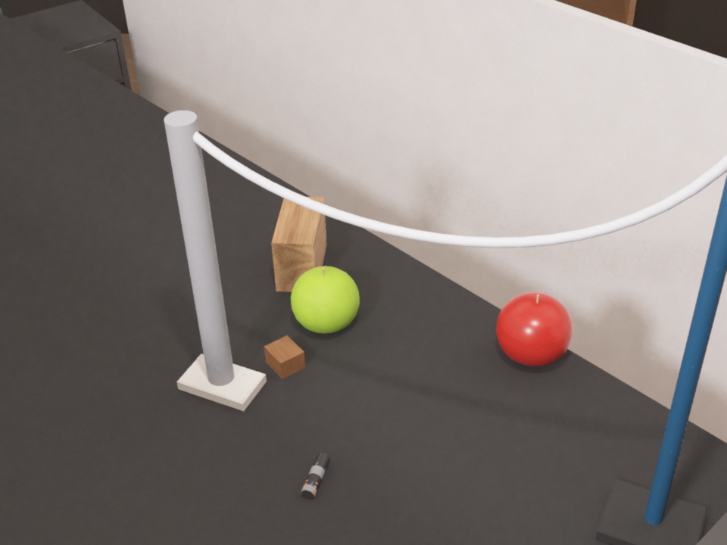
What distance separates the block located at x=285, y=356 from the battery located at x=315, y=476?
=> 16.9 cm
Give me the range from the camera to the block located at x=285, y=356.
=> 109.4 cm
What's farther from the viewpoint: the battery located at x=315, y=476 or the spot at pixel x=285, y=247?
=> the spot at pixel x=285, y=247
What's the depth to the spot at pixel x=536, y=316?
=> 106.1 cm
